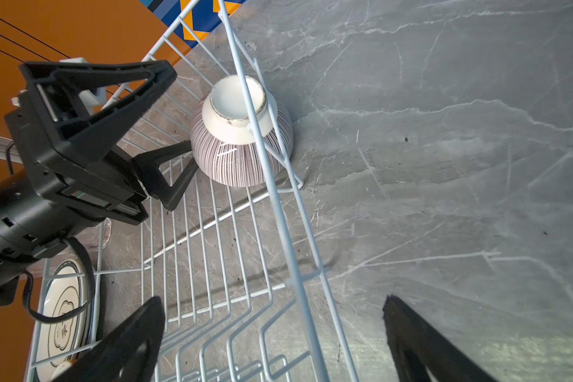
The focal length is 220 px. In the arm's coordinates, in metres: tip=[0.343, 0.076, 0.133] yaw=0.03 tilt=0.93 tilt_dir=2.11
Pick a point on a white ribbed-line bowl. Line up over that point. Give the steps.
White ribbed-line bowl: at (231, 164)
Going straight down, the gripper lands at: (347, 281)
Error right in the picture ≈ -0.082 m
Error up in the picture ≈ 0.099 m
Picture right, in the arm's axes = (cos(yaw), sin(yaw)) = (cos(0.03), sin(0.03)) = (1.000, 0.030)
Picture up, in the arm's axes = (-sin(yaw), cos(yaw)) = (-0.030, 1.000)
Move = error right × picture right + error up × picture up = -0.082 × (1.000, 0.030) + 0.099 × (-0.030, 1.000) = (-0.085, 0.097) m
Target = tip + move = (0.343, 0.076) + (-0.085, 0.097) = (0.258, 0.173) m
Distance to move = √((-0.085)² + 0.097²) = 0.129 m
Lined up to begin with (within 0.02 m)? 0.129 ≥ 0.02, so no
